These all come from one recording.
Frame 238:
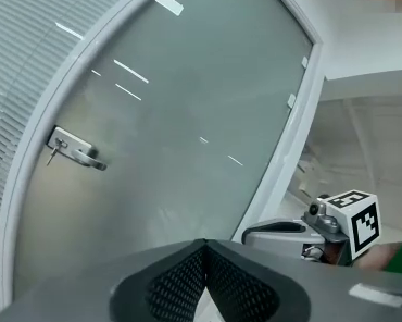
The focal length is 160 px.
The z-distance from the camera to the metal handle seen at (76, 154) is 45.6 centimetres.
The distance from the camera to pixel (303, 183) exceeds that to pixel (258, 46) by 274.9 centimetres.
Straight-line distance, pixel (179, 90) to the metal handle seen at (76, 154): 41.4 centimetres.
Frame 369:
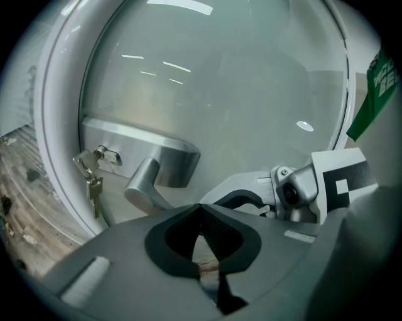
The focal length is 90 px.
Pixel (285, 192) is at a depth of 6.7 centimetres.
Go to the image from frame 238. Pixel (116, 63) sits 47.8 centimetres from the camera.
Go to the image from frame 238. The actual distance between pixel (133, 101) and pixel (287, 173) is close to 78.9 centimetres.
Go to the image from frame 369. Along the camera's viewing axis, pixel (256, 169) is 16.5 centimetres out.
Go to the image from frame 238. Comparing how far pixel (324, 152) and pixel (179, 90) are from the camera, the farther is pixel (324, 152).
